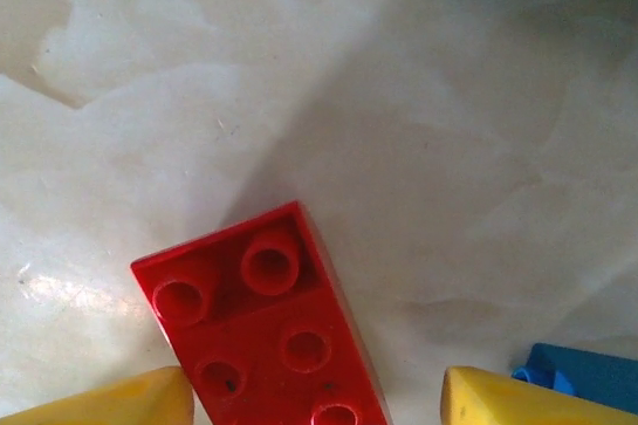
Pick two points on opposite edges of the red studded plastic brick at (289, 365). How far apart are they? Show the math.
Real size ≈ 3.1 cm
Edge pixels: (201, 400), (356, 339)
Apparent size = √((356 − 201)² + (400 − 339)²) = 167 px
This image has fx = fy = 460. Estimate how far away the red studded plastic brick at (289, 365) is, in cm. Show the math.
Distance = focal length × real size / apparent size = 460 × 3.1 / 167 = 8.5 cm
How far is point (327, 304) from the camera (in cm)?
8.0
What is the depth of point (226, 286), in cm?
8.2
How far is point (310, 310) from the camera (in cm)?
8.1
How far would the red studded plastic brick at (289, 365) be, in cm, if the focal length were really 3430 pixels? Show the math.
Distance = focal length × real size / apparent size = 3430 × 3.1 / 167 = 63.7 cm
